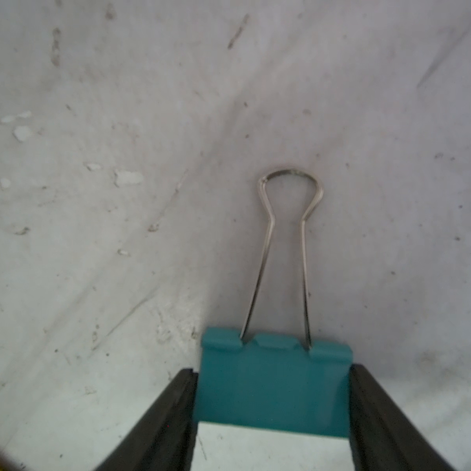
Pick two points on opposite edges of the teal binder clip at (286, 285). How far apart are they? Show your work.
Real span ≈ 7.8 cm
Endpoints: (271, 428), (299, 169)
Span in the image = √((299 − 271)² + (428 − 169)²) = 261 px
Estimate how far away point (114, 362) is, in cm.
10.6
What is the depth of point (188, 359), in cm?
10.3
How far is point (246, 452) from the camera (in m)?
0.11
